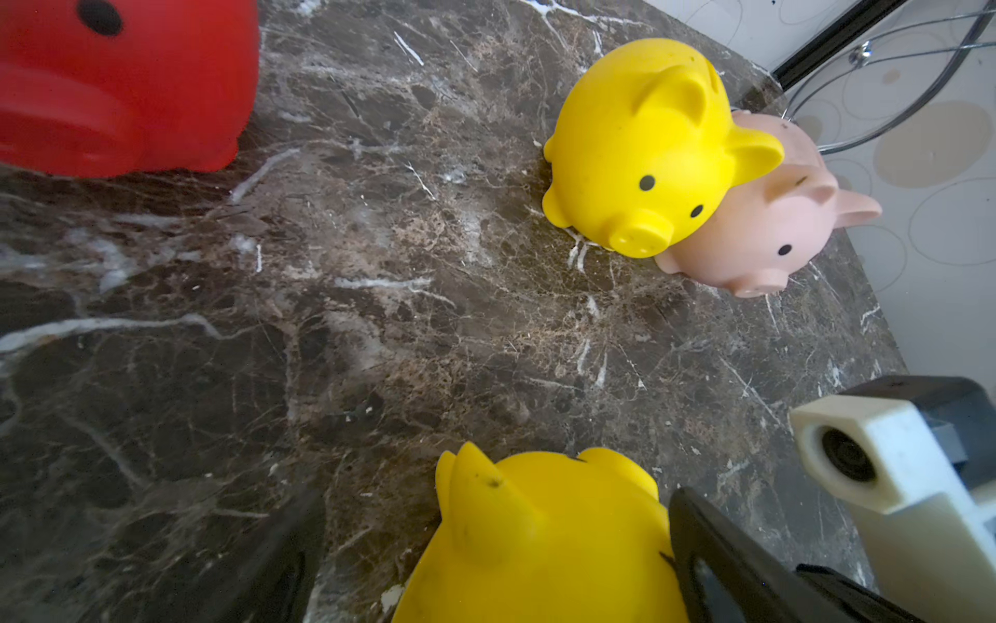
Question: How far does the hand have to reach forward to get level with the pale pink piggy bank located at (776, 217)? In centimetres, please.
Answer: 15.1

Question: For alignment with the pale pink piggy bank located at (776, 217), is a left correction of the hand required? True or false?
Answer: False

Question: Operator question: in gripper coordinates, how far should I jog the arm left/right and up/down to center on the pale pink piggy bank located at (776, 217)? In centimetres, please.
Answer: right: 17.2 and up: 4.0

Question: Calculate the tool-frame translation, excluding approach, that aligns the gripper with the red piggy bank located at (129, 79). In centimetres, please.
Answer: left: 9.8 and up: 9.8

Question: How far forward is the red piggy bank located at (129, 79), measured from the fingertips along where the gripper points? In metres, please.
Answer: 0.048

